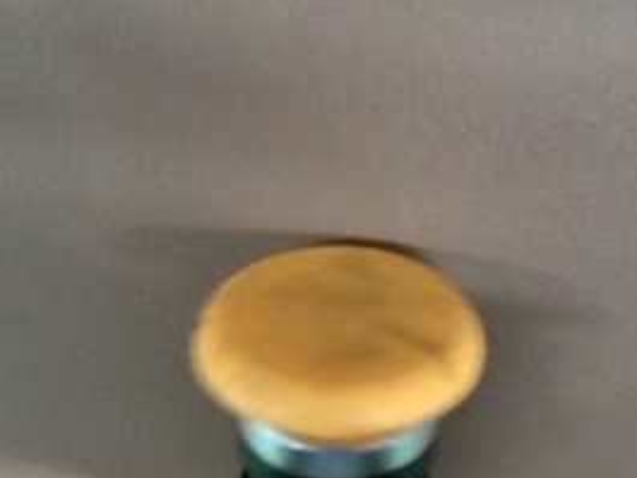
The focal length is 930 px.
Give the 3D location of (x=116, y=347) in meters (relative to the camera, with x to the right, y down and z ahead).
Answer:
(-0.033, 0.018, 0.157)

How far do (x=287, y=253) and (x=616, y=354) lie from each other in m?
0.06

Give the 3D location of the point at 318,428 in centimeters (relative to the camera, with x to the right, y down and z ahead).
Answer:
(0.0, 2.4, 11.6)

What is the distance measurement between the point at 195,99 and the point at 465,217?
0.04m

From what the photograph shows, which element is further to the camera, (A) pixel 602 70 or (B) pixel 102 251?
(B) pixel 102 251

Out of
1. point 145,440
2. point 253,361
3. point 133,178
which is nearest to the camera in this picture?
point 253,361

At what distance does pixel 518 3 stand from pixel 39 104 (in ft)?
0.22

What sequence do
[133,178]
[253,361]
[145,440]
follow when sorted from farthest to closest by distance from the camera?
[145,440], [133,178], [253,361]

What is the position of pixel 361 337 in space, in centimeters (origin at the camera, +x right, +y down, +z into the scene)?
(0.6, 1.3, 12.1)

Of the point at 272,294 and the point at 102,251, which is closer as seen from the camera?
the point at 272,294

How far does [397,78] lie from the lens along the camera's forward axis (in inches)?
4.93

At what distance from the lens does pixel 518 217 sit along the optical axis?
0.13m

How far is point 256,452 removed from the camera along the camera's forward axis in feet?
0.42

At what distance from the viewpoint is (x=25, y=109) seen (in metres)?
0.14

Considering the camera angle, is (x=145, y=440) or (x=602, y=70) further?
(x=145, y=440)

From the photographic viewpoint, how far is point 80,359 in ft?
0.52

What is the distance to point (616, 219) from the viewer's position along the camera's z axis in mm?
132

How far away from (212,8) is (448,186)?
0.133ft

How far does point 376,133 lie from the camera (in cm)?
13.0

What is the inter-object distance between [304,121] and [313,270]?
21 millimetres

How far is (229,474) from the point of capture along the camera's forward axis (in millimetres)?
169

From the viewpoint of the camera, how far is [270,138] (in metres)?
0.13

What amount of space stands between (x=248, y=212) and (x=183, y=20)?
0.098 ft
